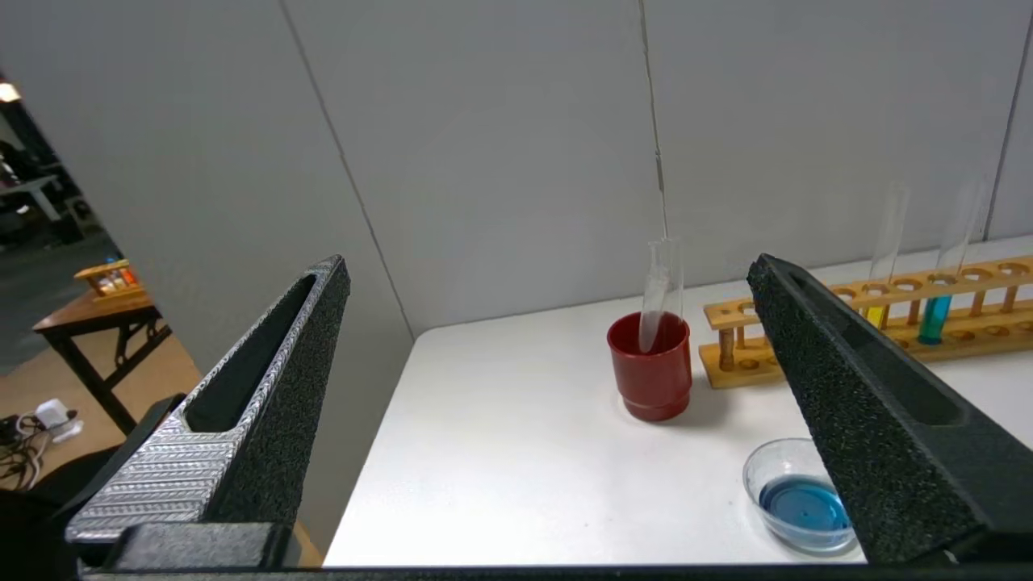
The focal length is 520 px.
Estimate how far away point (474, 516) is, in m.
0.493
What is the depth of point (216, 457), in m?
0.071
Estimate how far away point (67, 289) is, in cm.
335.5
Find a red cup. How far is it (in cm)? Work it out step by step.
Location: (654, 374)
Endpoints: (614, 368), (689, 364)
Span in pixels = √((689 - 614)² + (368 - 364)²) = 75 px
Physical span ≈ 7.2 cm
Distance from the camera = focal length × physical span / span in pixels = 520 × 7.2 / 75 = 49.9 cm
